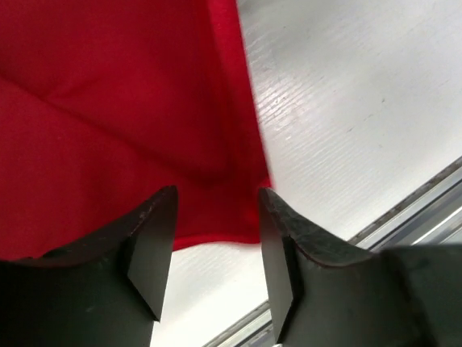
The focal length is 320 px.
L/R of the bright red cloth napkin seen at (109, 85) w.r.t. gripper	left
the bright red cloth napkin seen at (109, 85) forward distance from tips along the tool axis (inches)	2.3
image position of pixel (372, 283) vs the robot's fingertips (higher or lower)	lower
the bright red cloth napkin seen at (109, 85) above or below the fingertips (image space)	above
